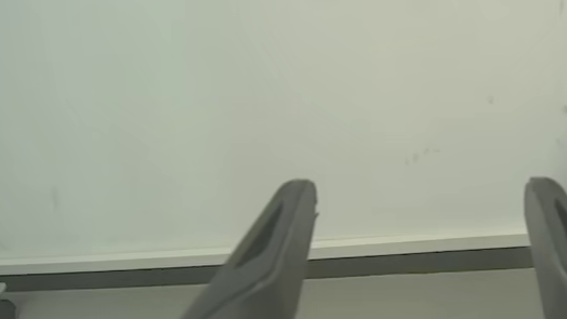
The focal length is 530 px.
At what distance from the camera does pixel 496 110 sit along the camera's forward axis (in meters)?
0.610

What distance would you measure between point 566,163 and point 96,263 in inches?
29.70

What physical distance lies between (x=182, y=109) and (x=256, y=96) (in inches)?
4.30

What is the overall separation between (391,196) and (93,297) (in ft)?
1.809

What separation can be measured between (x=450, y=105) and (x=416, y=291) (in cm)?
29.4

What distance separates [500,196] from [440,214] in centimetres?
8.9

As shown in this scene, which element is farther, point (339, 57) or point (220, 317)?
point (339, 57)

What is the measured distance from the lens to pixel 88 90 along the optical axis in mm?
800

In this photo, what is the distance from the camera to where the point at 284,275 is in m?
0.096

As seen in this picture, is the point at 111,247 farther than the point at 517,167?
Yes

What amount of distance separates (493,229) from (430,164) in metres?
0.136

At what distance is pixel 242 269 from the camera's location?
0.310ft

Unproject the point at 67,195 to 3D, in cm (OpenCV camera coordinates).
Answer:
(-31.6, 5.7, 91.0)

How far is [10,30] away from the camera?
2.599ft

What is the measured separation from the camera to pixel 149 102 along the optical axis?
2.544 feet

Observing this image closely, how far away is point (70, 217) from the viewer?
933 mm

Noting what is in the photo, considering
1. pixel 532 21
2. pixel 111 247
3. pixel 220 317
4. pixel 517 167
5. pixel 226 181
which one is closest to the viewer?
pixel 220 317

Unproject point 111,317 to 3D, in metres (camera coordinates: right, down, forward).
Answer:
(-0.265, 0.254, 0.928)

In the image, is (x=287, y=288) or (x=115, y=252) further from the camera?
(x=115, y=252)

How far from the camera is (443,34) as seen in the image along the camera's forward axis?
1.942 ft

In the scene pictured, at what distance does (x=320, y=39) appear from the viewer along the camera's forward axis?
64.9 cm

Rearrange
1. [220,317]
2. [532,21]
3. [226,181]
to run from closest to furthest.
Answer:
[220,317] → [532,21] → [226,181]

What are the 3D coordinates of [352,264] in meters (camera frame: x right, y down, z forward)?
(0.101, 0.162, 0.808)
